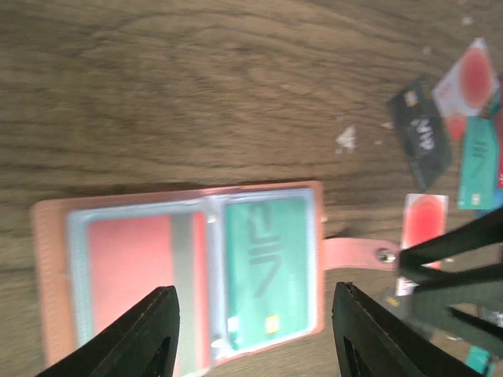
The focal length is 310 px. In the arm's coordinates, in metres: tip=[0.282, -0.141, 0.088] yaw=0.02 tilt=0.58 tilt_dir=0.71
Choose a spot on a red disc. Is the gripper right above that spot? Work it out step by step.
Red disc: at (475, 78)
Spot straight below the gripper: (195, 250)
Offset right in the image ≈ 0.269 m
Offset up in the image ≈ 0.121 m
Image right, in the arm's axes = (cos(yaw), sin(yaw)) = (cos(0.02), sin(0.02)) = (1.000, 0.020)
Image up, in the arm's axes = (-sin(yaw), cos(yaw)) = (-0.020, 1.000)
Move = offset right × image right + offset up × image up = 0.269 × (1.000, 0.020) + 0.121 × (-0.020, 1.000) = (0.267, 0.126) m
Goal = tip + move = (0.282, -0.141) + (0.267, 0.126) = (0.549, -0.015) m
Length of the move = √(0.267² + 0.126²) = 0.295 m
Lined up (within 0.02 m)? 0.295 ≥ 0.02, so no
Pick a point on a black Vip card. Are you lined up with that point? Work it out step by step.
Black Vip card: at (418, 123)
Spot straight below the gripper: (195, 250)
Offset right in the image ≈ 0.191 m
Offset up in the image ≈ 0.075 m
Image right, in the arm's axes = (cos(yaw), sin(yaw)) = (cos(0.02), sin(0.02)) = (1.000, 0.020)
Image up, in the arm's axes = (-sin(yaw), cos(yaw)) = (-0.020, 1.000)
Move = offset right × image right + offset up × image up = 0.191 × (1.000, 0.020) + 0.075 × (-0.020, 1.000) = (0.190, 0.079) m
Goal = tip + move = (0.282, -0.141) + (0.190, 0.079) = (0.472, -0.062) m
Length of the move = √(0.190² + 0.079²) = 0.206 m
Lined up (within 0.02 m)? 0.206 ≥ 0.02, so no
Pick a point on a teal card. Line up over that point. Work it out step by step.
Teal card: at (481, 152)
Spot straight below the gripper: (195, 250)
Offset right in the image ≈ 0.284 m
Offset up in the image ≈ 0.053 m
Image right, in the arm's axes = (cos(yaw), sin(yaw)) = (cos(0.02), sin(0.02)) = (1.000, 0.020)
Image up, in the arm's axes = (-sin(yaw), cos(yaw)) = (-0.020, 1.000)
Move = offset right × image right + offset up × image up = 0.284 × (1.000, 0.020) + 0.053 × (-0.020, 1.000) = (0.283, 0.059) m
Goal = tip + move = (0.282, -0.141) + (0.283, 0.059) = (0.565, -0.082) m
Length of the move = √(0.283² + 0.059²) = 0.289 m
Lined up before moving (within 0.02 m)? 0.289 ≥ 0.02, so no
